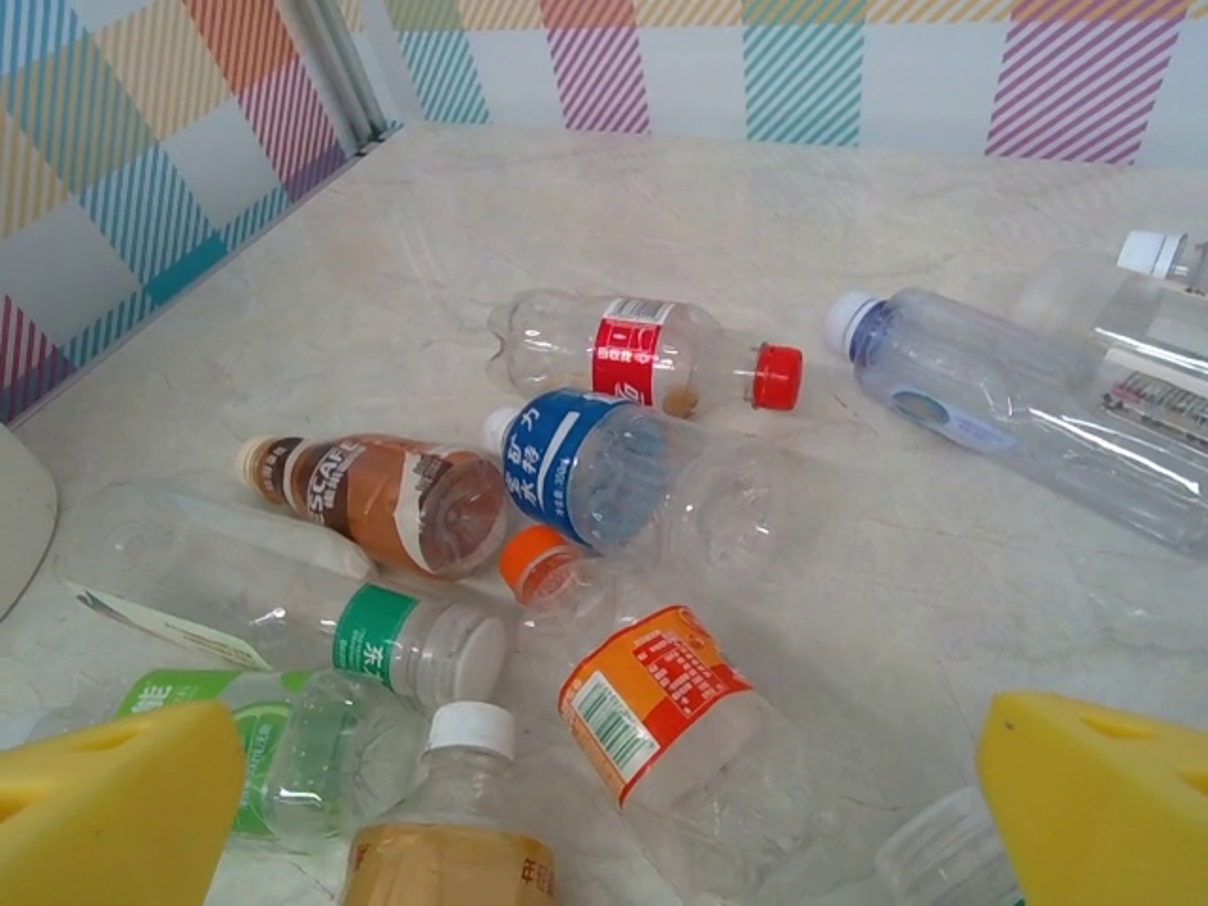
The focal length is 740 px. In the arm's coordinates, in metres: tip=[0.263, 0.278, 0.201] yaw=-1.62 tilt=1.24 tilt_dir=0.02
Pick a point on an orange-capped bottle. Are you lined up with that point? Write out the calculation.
Orange-capped bottle: at (652, 708)
Spot straight below the gripper: below the picture
Offset right in the picture ≈ -0.009 m
Offset up in the picture ≈ 0.066 m
Picture right, in the arm's axes = (cos(yaw), sin(yaw)) = (cos(-1.62), sin(-1.62)) = (-0.049, -0.999)
Picture up, in the arm's axes = (-sin(yaw), cos(yaw)) = (0.999, -0.049)
Move = offset right × picture right + offset up × picture up = -0.009 × (-0.049, -0.999) + 0.066 × (0.999, -0.049) = (0.066, 0.006) m
Goal = tip + move = (0.263, 0.278) + (0.066, 0.006) = (0.329, 0.284) m
Distance to move = √(0.066² + 0.006²) = 0.066 m
Lined up (within 0.02 m)? 0.066 ≥ 0.02, so no
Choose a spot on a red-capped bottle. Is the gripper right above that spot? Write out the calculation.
Red-capped bottle: at (642, 352)
Spot straight below the gripper: below the picture
Offset right in the picture ≈ -0.005 m
Offset up in the picture ≈ 0.237 m
Picture right, in the arm's axes = (cos(yaw), sin(yaw)) = (cos(-1.62), sin(-1.62)) = (-0.049, -0.999)
Picture up, in the arm's axes = (-sin(yaw), cos(yaw)) = (0.999, -0.049)
Move = offset right × picture right + offset up × picture up = -0.005 × (-0.049, -0.999) + 0.237 × (0.999, -0.049) = (0.237, -0.007) m
Goal = tip + move = (0.263, 0.278) + (0.237, -0.007) = (0.500, 0.271) m
Distance to move = √(0.237² + (-0.007)²) = 0.237 m
Lined up (within 0.02 m)? 0.237 ≥ 0.02, so no
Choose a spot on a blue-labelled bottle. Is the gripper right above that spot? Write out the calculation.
Blue-labelled bottle: at (569, 463)
Spot straight below the gripper: below the picture
Offset right in the picture ≈ -0.038 m
Offset up in the picture ≈ 0.172 m
Picture right, in the arm's axes = (cos(yaw), sin(yaw)) = (cos(-1.62), sin(-1.62)) = (-0.049, -0.999)
Picture up, in the arm's axes = (-sin(yaw), cos(yaw)) = (0.999, -0.049)
Move = offset right × picture right + offset up × picture up = -0.038 × (-0.049, -0.999) + 0.172 × (0.999, -0.049) = (0.174, 0.030) m
Goal = tip + move = (0.263, 0.278) + (0.174, 0.030) = (0.437, 0.308) m
Distance to move = √(0.174² + 0.030²) = 0.177 m
Lined up (within 0.02 m)? 0.177 ≥ 0.02, so no
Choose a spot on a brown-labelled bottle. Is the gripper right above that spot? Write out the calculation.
Brown-labelled bottle: at (380, 495)
Spot straight below the gripper: below the picture
Offset right in the picture ≈ -0.119 m
Offset up in the picture ≈ 0.166 m
Picture right, in the arm's axes = (cos(yaw), sin(yaw)) = (cos(-1.62), sin(-1.62)) = (-0.049, -0.999)
Picture up, in the arm's axes = (-sin(yaw), cos(yaw)) = (0.999, -0.049)
Move = offset right × picture right + offset up × picture up = -0.119 × (-0.049, -0.999) + 0.166 × (0.999, -0.049) = (0.172, 0.111) m
Goal = tip + move = (0.263, 0.278) + (0.172, 0.111) = (0.435, 0.389) m
Distance to move = √(0.172² + 0.111²) = 0.205 m
Lined up (within 0.02 m)? 0.205 ≥ 0.02, so no
